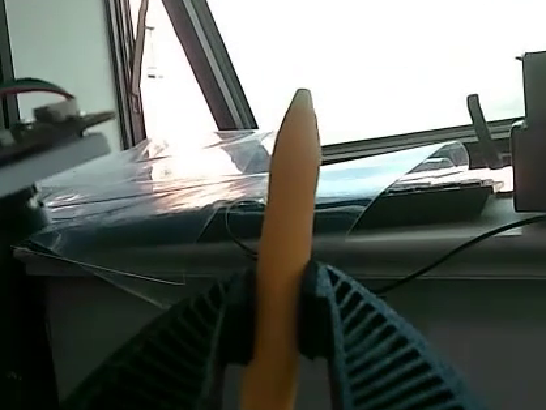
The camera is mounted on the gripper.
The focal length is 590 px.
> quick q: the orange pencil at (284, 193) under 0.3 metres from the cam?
Yes.
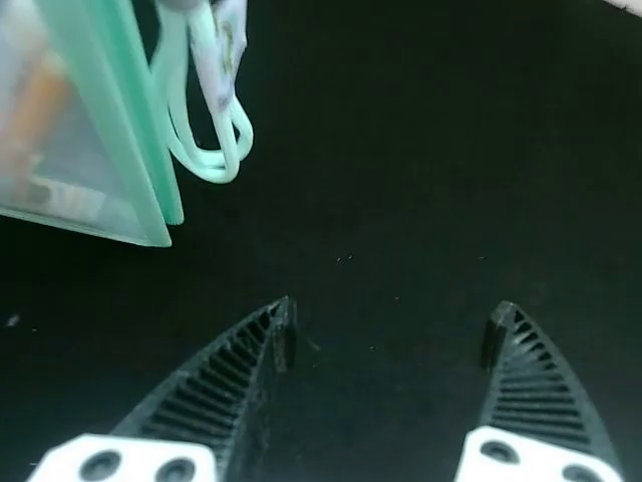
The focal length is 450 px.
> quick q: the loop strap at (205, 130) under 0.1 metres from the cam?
No.
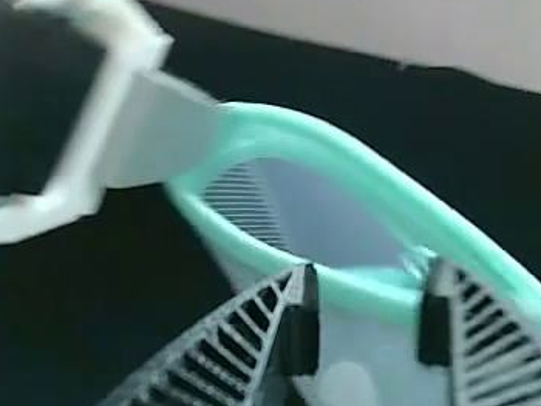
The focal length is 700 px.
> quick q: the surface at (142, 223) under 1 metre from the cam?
Yes.
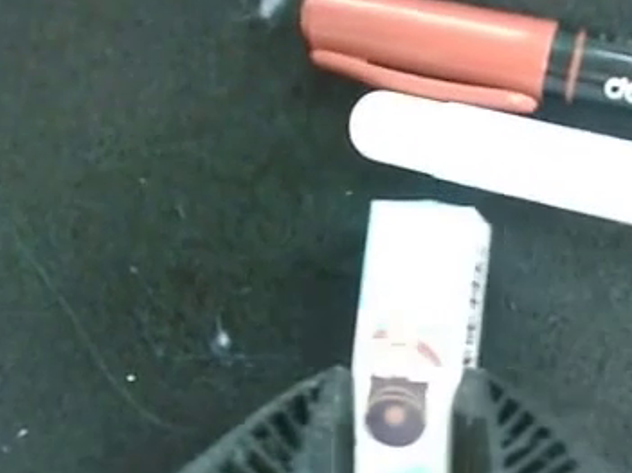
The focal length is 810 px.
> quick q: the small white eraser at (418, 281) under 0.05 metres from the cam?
No.
